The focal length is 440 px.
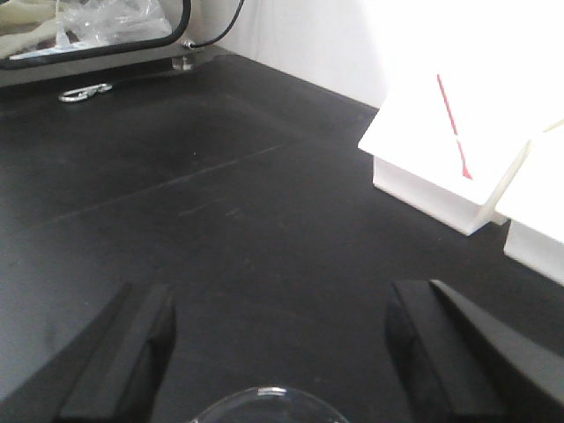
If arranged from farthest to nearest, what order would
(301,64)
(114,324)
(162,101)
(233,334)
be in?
(301,64), (162,101), (233,334), (114,324)

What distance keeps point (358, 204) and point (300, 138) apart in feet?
0.60

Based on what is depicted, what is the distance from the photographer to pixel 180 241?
0.43 metres

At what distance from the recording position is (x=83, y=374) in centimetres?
7.8

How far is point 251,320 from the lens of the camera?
1.132 feet

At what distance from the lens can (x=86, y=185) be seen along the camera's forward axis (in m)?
0.51

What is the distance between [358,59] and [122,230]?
496 millimetres

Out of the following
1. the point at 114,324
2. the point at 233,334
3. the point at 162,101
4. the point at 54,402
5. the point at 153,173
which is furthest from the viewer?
the point at 162,101

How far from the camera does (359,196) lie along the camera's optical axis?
19.78 inches

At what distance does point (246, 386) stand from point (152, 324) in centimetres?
22.6

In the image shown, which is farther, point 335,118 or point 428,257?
point 335,118

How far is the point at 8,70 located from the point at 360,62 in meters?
0.57

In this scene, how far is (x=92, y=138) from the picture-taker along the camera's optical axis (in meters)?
0.62

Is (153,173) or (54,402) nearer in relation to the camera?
(54,402)

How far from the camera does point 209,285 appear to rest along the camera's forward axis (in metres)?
0.38

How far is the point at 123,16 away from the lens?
33.86 inches

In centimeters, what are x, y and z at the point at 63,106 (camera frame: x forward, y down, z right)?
(72.0, -15.1, -35.9)

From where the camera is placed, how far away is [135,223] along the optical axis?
0.45 meters

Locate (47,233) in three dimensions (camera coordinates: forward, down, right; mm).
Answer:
(433, 36, -232)

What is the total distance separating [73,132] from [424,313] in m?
0.65

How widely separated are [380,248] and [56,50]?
656mm

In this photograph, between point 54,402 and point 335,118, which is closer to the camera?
point 54,402

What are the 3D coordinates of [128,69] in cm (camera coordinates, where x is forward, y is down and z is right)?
(83.1, -24.5, -29.3)
